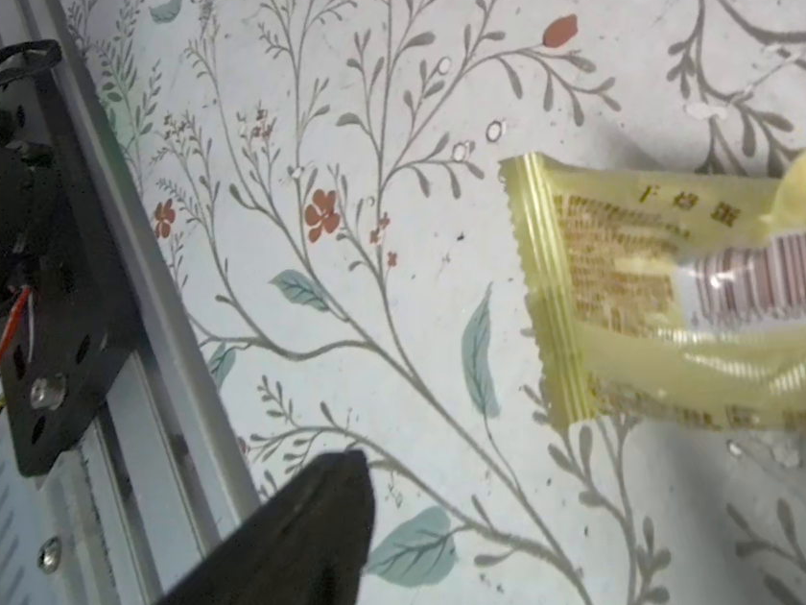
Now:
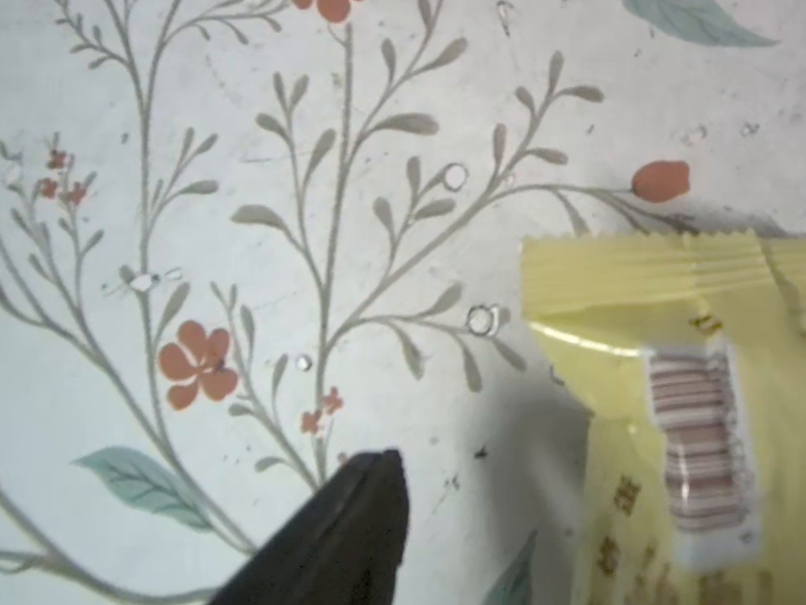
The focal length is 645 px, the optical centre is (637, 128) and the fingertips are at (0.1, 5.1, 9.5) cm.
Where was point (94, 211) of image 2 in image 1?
[276, 139]
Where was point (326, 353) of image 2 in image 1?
[381, 193]
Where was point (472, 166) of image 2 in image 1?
[453, 56]
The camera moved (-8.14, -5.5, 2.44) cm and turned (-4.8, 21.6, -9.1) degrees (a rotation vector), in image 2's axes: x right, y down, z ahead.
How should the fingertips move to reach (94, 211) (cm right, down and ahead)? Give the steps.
In image 1: (276, 139)
Lens distortion: small
Corrected for the turn = (276, 139) rotated by (4.8, -21.6, 9.1) degrees = (-149, -26)
Disparity in x = -149 - 94 = -243 px
Pixels from centre = -149 - 637 = -786 px
Depth = (focal length * move right - pixels from centre * move ahead) / disparity = (645 * (-8.14) - (-786) * 2.44) / (-243) = (-5250.3 - (-1917.84)) / (-243) = -3332.46 / (-243) = 13.7 cm
Right of the camera = (x - centre x) * depth / focal length = (94 - 637) * 13.7 / 645 = -11.5 cm
Down from the camera = (y - centre y) * depth / focal length = (211 - 128) * 13.7 / 645 = 1.8 cm
From the fingertips = (right, down, depth) - fingertips = (-11.5, 1.8, 13.7) - (0.1, 5.1, 9.5) = (-11.6, -3.3, 4.2) cm
If I closed now, would that point be between the fingertips? no
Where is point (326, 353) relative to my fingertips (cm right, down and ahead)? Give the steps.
In image 1: (381, 193)
Lens distortion: small
Corrected for the turn = (381, 193) rotated by (4.8, -21.6, 9.1) degrees = (27, 73)
Disparity in x = 27 - 326 = -299 px
Pixels from centre = 27 - 637 = -610 px
Depth = (focal length * move right - pixels from centre * move ahead) / disparity = (645 * (-8.14) - (-610) * 2.44) / (-299) = (-5250.3 - (-1488.4)) / (-299) = -3761.9 / (-299) = 12.6 cm
Right of the camera ≈ -6.1 cm
Down from the camera ≈ 4.1 cm
From the fingertips = (right, down, depth) - fingertips = (-6.1, 4.1, 12.6) - (0.1, 5.1, 9.5) = (-6.2, -1.0, 3.1) cm
If I closed now, would that point be between the fingertips? no
